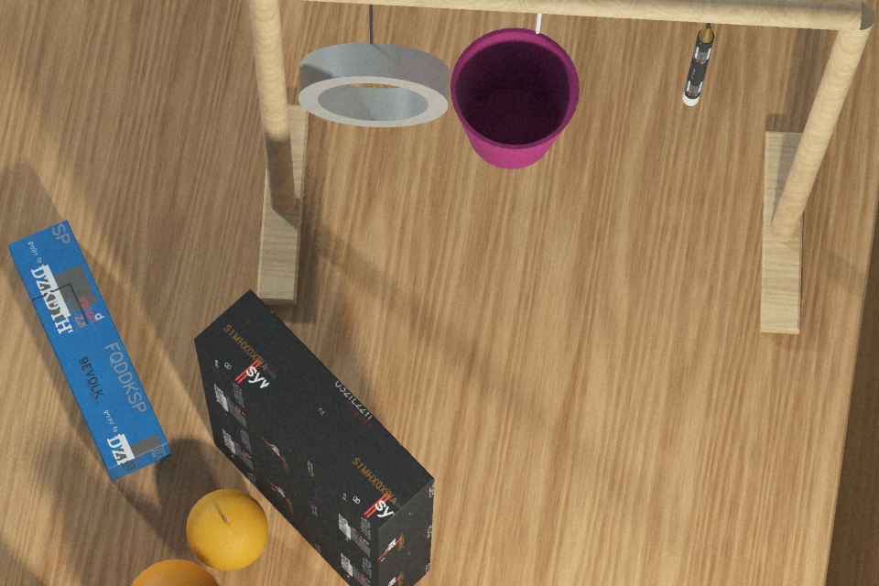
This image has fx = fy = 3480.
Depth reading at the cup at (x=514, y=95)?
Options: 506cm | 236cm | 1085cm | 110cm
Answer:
236cm
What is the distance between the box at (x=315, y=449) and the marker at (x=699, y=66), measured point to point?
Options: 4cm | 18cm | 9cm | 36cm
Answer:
36cm
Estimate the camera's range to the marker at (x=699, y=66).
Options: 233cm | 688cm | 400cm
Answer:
233cm
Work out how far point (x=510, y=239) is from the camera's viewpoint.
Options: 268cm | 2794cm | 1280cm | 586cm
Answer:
268cm
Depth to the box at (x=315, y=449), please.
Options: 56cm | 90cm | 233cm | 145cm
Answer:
233cm
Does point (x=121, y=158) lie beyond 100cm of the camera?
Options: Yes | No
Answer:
Yes
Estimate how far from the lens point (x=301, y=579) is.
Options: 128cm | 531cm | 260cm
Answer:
260cm
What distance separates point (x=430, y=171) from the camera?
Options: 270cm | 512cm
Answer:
270cm
